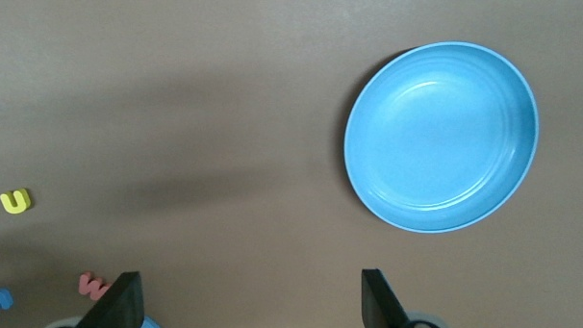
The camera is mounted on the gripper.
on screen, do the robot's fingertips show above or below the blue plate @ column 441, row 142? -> below
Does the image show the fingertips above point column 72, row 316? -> yes
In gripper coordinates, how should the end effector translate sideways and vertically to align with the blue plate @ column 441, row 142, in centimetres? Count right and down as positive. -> (18.6, -3.0)
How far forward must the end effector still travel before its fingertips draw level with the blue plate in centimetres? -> 23.0
